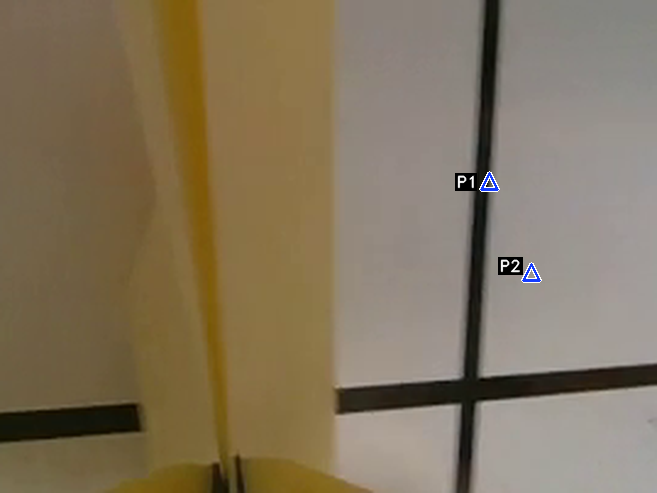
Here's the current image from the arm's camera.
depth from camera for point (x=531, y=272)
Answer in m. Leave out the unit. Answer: 0.164
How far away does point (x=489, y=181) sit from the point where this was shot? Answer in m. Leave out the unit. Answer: 0.157
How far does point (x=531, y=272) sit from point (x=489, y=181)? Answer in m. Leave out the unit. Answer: 0.018
